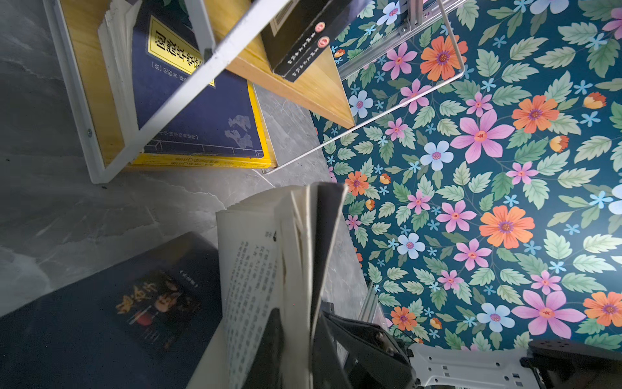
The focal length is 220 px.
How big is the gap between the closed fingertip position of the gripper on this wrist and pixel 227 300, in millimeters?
59

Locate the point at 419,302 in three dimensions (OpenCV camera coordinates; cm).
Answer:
(43.4, 35.4, 77.8)

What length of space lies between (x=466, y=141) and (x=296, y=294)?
78.5 cm

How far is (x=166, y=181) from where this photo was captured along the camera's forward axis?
287mm

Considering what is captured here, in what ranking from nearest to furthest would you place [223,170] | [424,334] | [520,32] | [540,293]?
[223,170]
[520,32]
[540,293]
[424,334]

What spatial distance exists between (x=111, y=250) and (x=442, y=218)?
823mm

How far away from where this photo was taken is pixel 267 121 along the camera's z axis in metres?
0.543

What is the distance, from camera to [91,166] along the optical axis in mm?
224

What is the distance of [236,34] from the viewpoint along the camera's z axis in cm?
10.5

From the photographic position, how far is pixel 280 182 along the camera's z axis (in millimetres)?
513

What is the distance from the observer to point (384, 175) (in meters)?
0.780

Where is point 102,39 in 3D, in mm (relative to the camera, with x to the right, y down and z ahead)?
(-204, -154, 226)

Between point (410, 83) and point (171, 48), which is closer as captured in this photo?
point (171, 48)

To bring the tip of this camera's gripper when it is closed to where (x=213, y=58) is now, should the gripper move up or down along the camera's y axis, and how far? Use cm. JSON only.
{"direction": "up", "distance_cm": 11.8}

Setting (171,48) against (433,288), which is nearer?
(171,48)

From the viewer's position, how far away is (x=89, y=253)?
204mm

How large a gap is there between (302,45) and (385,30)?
0.711 metres

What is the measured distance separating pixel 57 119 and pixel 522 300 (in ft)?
3.452

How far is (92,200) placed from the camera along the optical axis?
21.8 centimetres

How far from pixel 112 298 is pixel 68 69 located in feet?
0.737

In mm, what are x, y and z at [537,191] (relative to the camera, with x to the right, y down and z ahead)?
(650, -15, 589)

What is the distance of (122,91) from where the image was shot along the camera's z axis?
0.693 ft

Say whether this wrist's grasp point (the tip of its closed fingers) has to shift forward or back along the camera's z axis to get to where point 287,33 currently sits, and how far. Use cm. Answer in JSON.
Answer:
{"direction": "forward", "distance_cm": 4.6}

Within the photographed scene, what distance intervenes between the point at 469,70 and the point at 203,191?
777mm

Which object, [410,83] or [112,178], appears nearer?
[112,178]

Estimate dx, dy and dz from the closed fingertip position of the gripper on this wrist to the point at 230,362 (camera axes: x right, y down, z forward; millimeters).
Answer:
(-37, 35, 26)

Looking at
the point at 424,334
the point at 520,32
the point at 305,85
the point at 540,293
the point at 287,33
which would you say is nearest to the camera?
the point at 287,33
